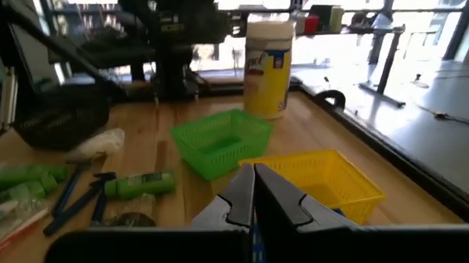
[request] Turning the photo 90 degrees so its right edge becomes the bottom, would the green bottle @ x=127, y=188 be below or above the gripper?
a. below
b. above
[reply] b
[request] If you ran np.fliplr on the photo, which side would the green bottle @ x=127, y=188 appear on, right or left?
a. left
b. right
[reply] b
